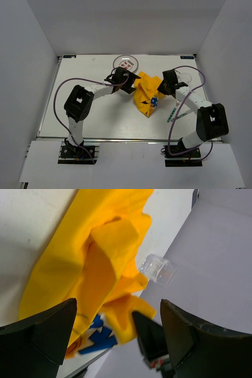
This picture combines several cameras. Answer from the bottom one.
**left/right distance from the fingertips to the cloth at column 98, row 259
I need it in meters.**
0.024 m to the left, approximately.

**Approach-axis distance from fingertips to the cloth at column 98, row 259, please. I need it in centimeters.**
Roughly 6.2 cm ahead of the tips.

